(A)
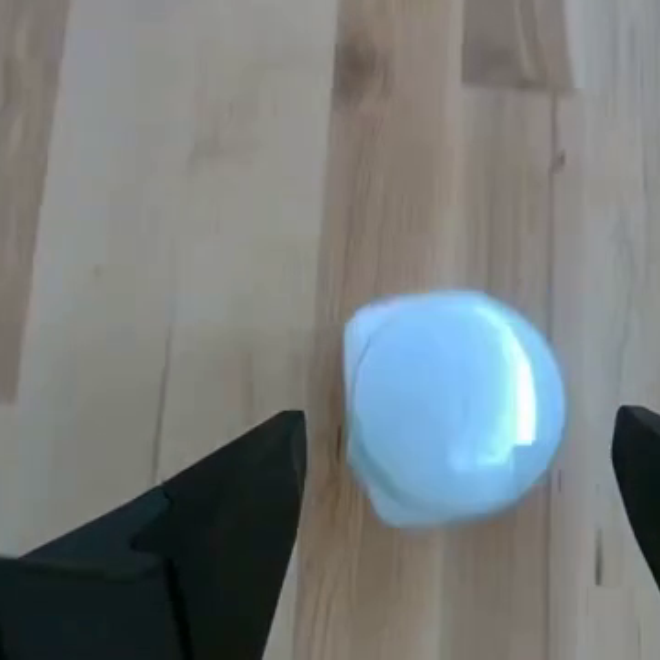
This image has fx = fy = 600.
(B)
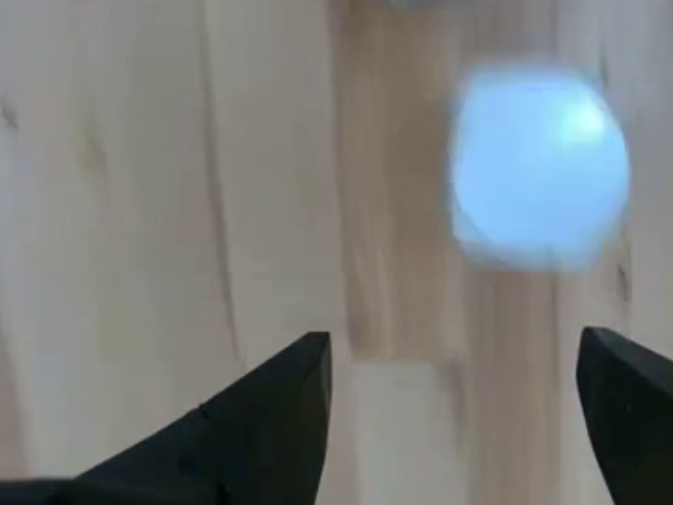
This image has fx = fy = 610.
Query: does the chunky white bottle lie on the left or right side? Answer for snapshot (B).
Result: Right
